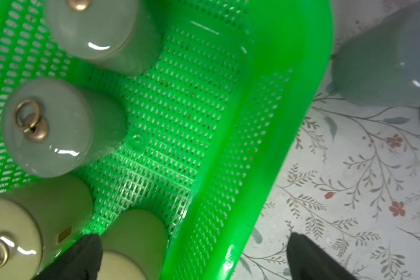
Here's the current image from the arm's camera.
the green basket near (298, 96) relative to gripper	right by 7.7 centimetres, up by 4.3 centimetres, forward by 8.5 centimetres
